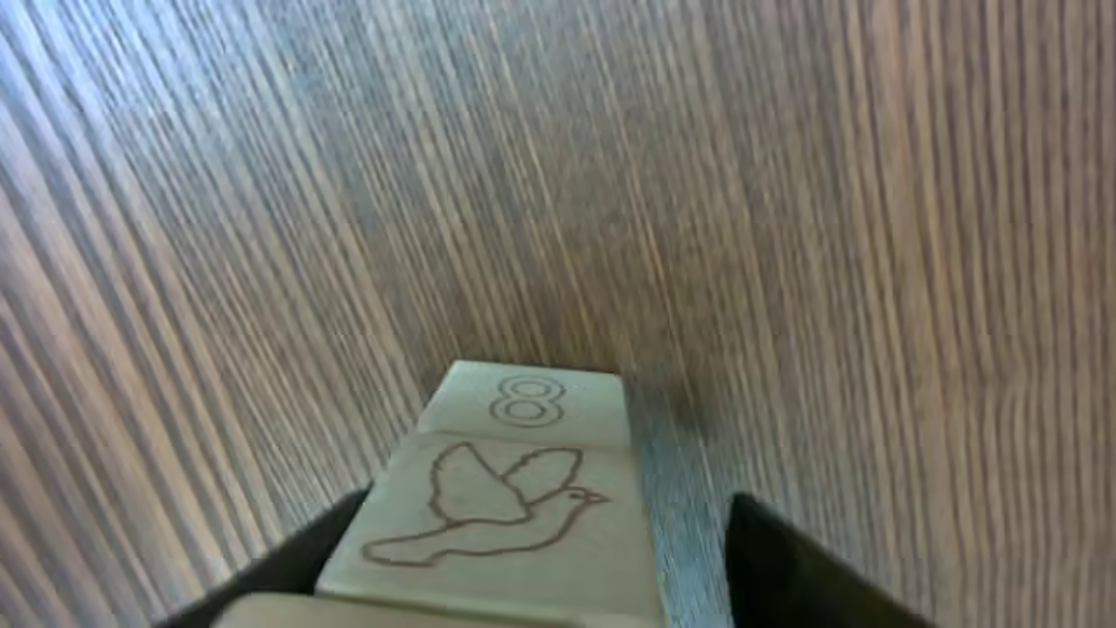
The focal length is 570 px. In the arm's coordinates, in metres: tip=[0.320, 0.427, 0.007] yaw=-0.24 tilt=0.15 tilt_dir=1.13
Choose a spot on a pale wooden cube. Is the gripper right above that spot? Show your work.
Pale wooden cube: at (501, 532)
Where the gripper would land: (549, 464)
Offset right in the image ≈ -0.006 m
Offset up in the image ≈ 0.018 m, ignoring height (the point only appears below the landing spot because of the viewpoint)
Image right, in the arm's axes = (cos(yaw), sin(yaw)) = (cos(-0.24), sin(-0.24)) = (0.971, -0.238)
Image up, in the arm's axes = (-sin(yaw), cos(yaw)) = (0.238, 0.971)
Move = offset right × image right + offset up × image up = -0.006 × (0.971, -0.238) + 0.018 × (0.238, 0.971) = (-0.002, 0.019) m
Goal = tip + move = (0.320, 0.427) + (-0.002, 0.019) = (0.318, 0.446) m
Distance to move = √((-0.002)² + 0.019²) = 0.019 m
Lined up (within 0.02 m)? 0.019 < 0.02, so yes
